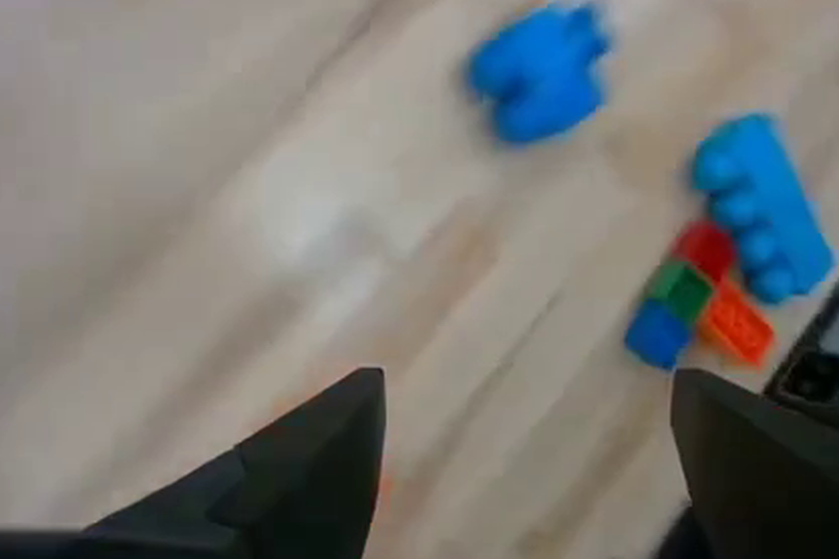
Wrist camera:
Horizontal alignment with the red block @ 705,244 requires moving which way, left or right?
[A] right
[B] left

A

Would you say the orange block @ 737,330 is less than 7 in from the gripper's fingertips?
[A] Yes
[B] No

B

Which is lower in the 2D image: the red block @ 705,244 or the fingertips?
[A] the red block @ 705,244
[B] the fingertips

B

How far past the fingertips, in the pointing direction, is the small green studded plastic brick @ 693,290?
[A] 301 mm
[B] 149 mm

A

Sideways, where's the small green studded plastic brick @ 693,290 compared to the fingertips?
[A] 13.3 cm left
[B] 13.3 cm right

B

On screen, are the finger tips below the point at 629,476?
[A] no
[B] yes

A

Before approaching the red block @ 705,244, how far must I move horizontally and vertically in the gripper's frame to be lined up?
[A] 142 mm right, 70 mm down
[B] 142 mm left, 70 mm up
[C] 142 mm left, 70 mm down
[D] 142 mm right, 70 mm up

A

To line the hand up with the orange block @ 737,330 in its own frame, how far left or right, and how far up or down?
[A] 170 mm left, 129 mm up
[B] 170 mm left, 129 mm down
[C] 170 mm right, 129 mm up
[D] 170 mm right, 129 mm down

D

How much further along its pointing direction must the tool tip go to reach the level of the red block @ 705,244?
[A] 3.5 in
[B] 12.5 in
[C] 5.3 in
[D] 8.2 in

B

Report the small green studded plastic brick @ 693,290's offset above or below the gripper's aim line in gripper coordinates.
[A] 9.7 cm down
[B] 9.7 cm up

A

